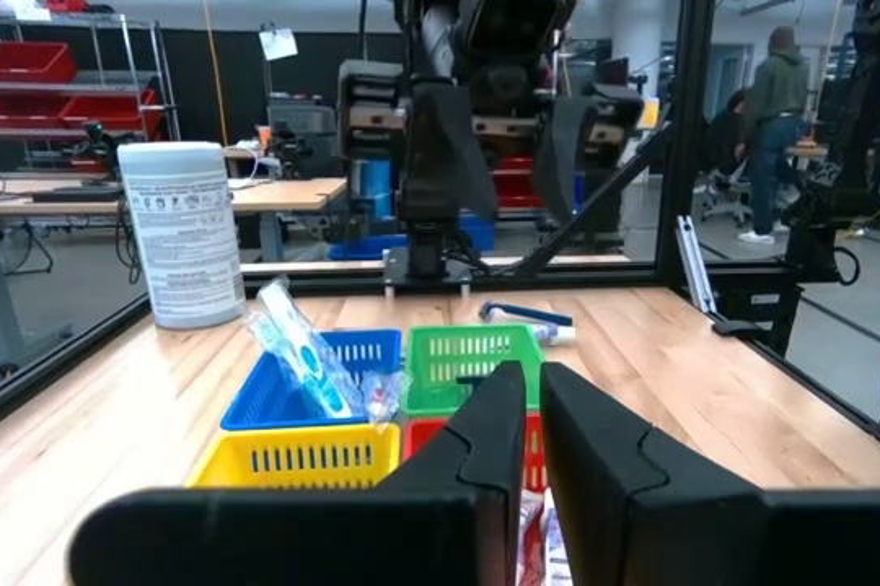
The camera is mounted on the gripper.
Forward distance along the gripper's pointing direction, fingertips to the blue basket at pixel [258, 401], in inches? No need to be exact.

9

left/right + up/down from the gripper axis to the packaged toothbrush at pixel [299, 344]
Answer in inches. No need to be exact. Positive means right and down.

[-6, 5]

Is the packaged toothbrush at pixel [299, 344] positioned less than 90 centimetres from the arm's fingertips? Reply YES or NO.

YES

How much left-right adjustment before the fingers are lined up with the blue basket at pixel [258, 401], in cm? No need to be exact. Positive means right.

-17

